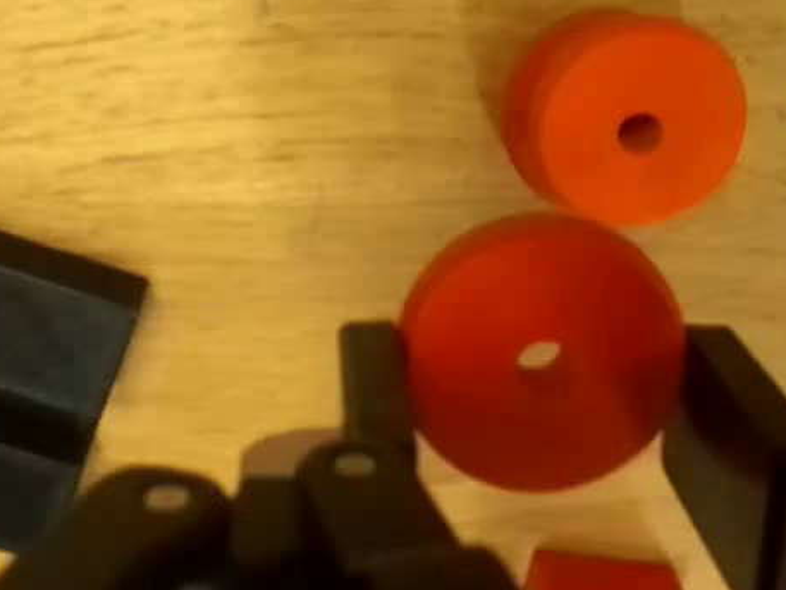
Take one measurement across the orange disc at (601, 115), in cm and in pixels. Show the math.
Actual size ≈ 4.0 cm
Edge pixels: (506, 100), (742, 138)
Size in pixels = √((742 − 506)² + (138 − 100)²) = 239 px
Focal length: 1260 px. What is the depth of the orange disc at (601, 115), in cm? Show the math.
Distance = focal length × actual size ÷ size in pixels = 1260 × 4.0 ÷ 239 = 21.1 cm
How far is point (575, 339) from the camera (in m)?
0.164
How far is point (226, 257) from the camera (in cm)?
24.7
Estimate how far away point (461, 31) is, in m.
0.229
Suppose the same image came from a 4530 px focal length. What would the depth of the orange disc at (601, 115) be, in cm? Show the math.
Distance = focal length × actual size ÷ size in pixels = 4530 × 4.0 ÷ 239 = 75.8 cm
